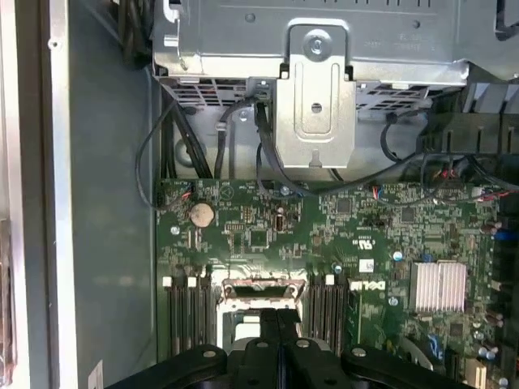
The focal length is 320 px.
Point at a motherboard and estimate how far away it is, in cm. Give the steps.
Location: (386, 275)
Edge pixels: (157, 280), (491, 286)
Apparent size = √((491 − 157)² + (286 − 280)²) = 334 px
True size ≈ 30.6 cm
Distance = focal length × true size ÷ apparent size = 320 × 30.6 ÷ 334 = 29.3 cm
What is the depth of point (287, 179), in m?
0.22
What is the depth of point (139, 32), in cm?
17.5
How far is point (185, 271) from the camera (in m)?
0.28
